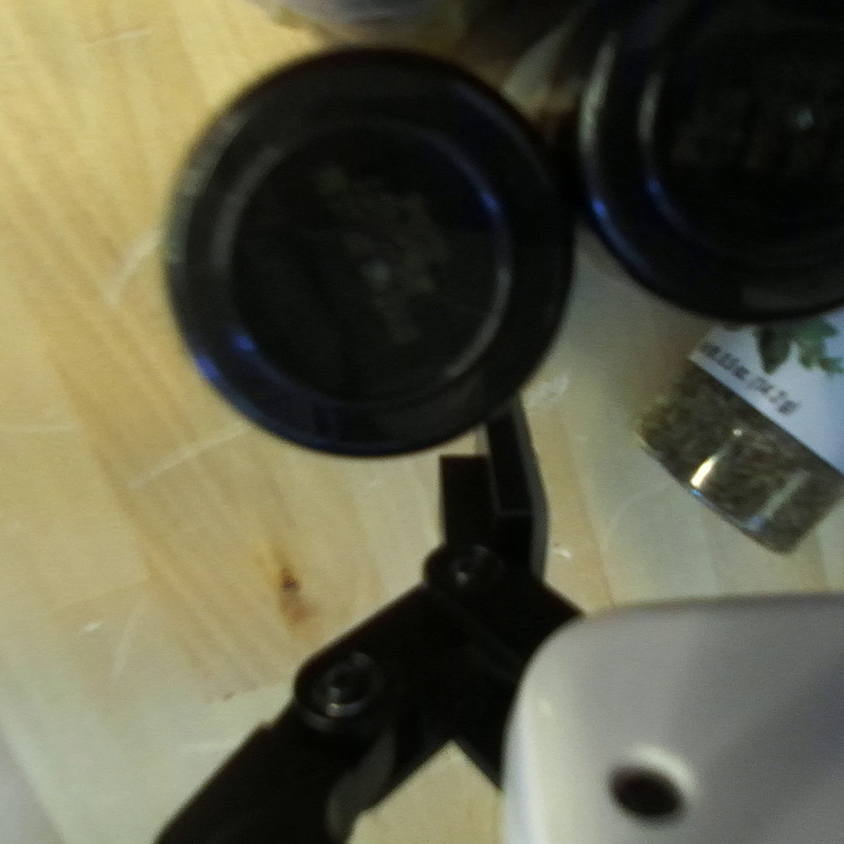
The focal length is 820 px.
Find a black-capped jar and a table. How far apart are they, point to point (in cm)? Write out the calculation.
Black-capped jar: at (373, 252), depth ≈ 8.7 cm
Table: at (44, 516), depth ≈ 21.2 cm
Offset across the image ≈ 10.2 cm
Depth offset = 21.2 − 8.7 = 12.5 cm
Distance = √(offset across the image² + depth offset²) = √(10.2² + 12.5²) = 16.1 cm
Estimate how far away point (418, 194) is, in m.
0.086
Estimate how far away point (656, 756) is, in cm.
7.5
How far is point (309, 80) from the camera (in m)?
0.082
